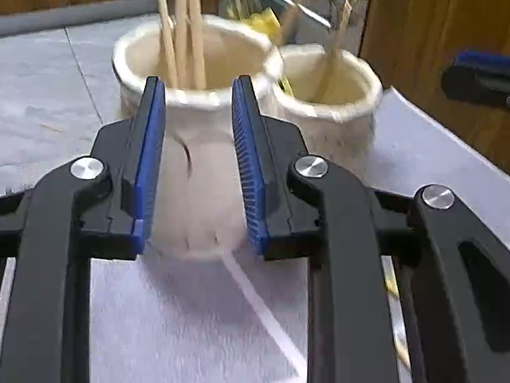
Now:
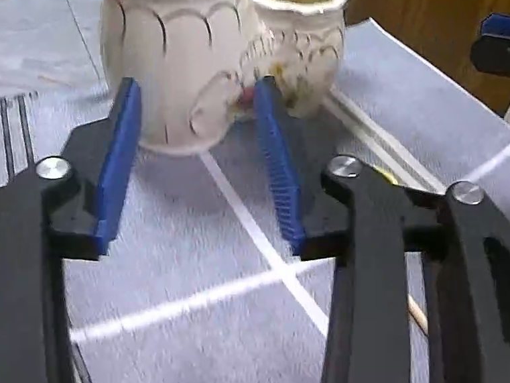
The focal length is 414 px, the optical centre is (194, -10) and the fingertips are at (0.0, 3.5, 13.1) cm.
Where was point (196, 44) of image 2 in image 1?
[224, 168]
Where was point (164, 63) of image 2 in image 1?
[189, 184]
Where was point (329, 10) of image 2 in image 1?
[364, 113]
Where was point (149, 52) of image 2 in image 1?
[172, 169]
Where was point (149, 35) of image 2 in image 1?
[172, 154]
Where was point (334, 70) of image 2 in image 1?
[364, 166]
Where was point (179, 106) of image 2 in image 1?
[203, 222]
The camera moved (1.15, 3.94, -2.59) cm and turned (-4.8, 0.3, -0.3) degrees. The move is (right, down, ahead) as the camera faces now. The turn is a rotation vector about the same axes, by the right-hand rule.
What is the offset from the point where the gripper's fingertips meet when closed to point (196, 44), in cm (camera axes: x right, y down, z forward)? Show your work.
Same point in image 1: (224, 168)
Lens distortion: too large to triangulate
Depth by eye ≈ 21.3 cm
Right of the camera = (x - centre x) × depth / focal length = (196 - 194) × 21.3 / 414 = 0.1 cm
Down from the camera = (y - centre y) × depth / focal length = (44 - (-10)) × 21.3 / 414 = 2.8 cm
Offset = (right, down, depth) - fingertips = (0.1, 2.8, 21.3) - (0.0, 3.5, 13.1) = (0.1, -0.7, 8.2) cm
Between the fingers? no
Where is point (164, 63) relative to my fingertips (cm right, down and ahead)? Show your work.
Same point in image 1: (189, 184)
Lens distortion: too large to triangulate
Depth by eye ≈ 21.4 cm
Right of the camera = (x - centre x) × depth / focal length = (164 - 194) × 21.4 / 414 = -1.6 cm
Down from the camera = (y - centre y) × depth / focal length = (63 - (-10)) × 21.4 / 414 = 3.8 cm
Offset = (right, down, depth) - fingertips = (-1.6, 3.8, 21.4) - (0.0, 3.5, 13.1) = (-1.6, 0.3, 8.3) cm
Between the fingers? no
